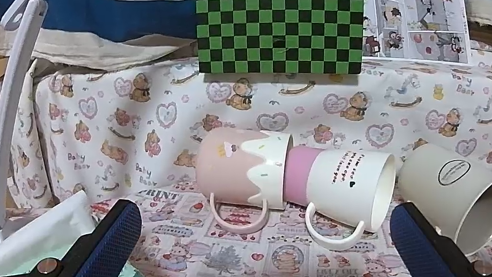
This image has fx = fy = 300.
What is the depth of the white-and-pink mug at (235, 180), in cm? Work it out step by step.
Actual size ~ 8.8 cm
Edges: (196, 175), (283, 186)
Size in pixels = sqrt((283 - 196)**2 + (186 - 175)**2) = 88 px
Depth = focal length * actual size / size in pixels = 300 * 8.8 / 88 = 30.0 cm
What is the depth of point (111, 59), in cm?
34.5
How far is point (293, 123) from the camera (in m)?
0.341
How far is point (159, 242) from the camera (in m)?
0.254
